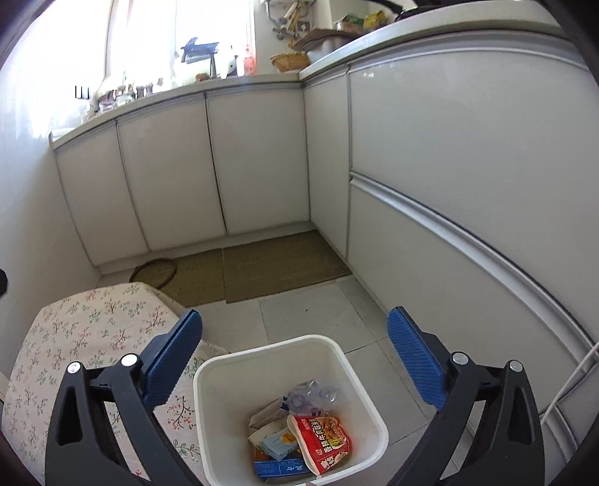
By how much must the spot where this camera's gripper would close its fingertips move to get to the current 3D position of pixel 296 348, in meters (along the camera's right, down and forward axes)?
(0.001, 0.119, 0.203)

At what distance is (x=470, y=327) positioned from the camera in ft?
0.959

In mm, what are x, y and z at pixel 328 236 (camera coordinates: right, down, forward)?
(134, -43, 925)

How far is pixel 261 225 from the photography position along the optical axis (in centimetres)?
105.5

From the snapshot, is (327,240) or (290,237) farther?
(290,237)

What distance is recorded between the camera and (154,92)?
1015 mm

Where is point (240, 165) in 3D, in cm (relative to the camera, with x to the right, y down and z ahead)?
(-22.4, -33.6, 88.9)

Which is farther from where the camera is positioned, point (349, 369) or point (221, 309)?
point (221, 309)

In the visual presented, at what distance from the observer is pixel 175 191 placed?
85.7cm

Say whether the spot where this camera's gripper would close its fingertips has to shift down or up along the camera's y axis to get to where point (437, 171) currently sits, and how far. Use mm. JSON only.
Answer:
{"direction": "up", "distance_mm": 166}

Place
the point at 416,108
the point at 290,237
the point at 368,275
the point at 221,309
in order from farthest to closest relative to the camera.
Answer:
the point at 290,237
the point at 221,309
the point at 368,275
the point at 416,108

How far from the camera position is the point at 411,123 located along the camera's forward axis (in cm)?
34.4

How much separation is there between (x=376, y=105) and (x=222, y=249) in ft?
2.960

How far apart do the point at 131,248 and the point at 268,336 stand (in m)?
0.797

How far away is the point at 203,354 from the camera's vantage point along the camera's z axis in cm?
33.3

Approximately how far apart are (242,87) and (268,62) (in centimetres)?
64.1

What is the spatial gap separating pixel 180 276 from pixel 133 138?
0.629m

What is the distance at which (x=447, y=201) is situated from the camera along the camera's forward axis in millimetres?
320

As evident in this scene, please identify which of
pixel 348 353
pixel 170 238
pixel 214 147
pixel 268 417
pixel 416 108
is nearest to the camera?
pixel 416 108

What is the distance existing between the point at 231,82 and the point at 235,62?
0.559 m

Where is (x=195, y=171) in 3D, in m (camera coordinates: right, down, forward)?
(-0.404, -0.312, 0.843)

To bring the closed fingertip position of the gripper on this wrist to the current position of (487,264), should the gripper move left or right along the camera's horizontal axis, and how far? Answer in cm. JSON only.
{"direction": "right", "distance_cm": 28.5}

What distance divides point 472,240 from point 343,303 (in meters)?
0.519

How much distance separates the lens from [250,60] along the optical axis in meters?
1.065

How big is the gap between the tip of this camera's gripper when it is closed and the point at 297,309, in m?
0.628

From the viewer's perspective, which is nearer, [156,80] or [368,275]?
[368,275]

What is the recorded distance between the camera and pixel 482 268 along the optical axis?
0.854 feet
